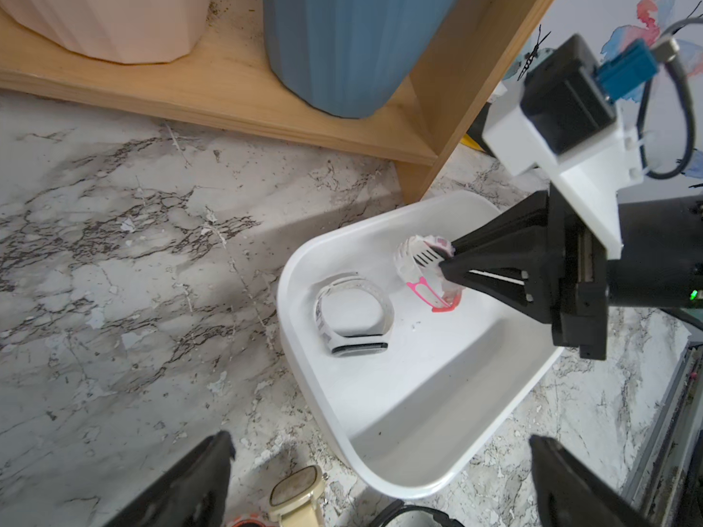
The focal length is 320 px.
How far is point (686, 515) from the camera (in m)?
0.333
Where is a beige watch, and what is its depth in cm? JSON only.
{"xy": [295, 509], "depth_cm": 17.3}
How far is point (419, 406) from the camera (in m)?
0.264
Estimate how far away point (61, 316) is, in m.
0.195
